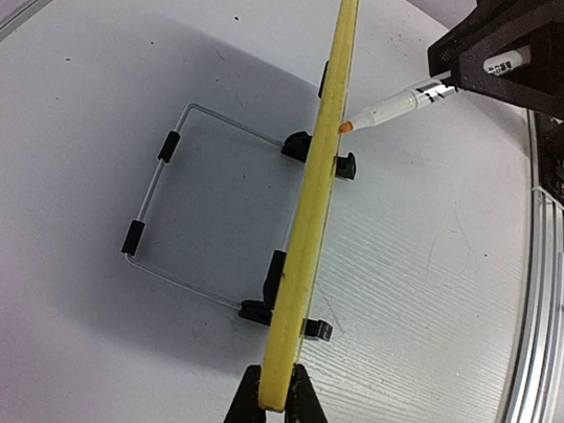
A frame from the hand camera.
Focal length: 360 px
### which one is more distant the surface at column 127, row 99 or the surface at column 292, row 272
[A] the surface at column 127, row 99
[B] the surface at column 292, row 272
[A]

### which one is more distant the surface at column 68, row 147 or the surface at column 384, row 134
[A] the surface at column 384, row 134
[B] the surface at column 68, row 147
[A]

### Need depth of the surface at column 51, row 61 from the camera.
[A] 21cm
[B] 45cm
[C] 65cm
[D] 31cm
[D]

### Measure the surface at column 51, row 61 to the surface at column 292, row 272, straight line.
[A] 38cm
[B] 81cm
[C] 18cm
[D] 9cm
[A]

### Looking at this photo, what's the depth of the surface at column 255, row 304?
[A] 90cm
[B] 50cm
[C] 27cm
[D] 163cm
[C]

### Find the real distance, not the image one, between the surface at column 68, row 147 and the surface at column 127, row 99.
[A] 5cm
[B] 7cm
[B]

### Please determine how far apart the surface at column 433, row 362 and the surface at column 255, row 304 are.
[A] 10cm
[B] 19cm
[B]

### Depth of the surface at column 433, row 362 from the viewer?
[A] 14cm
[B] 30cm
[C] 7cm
[B]

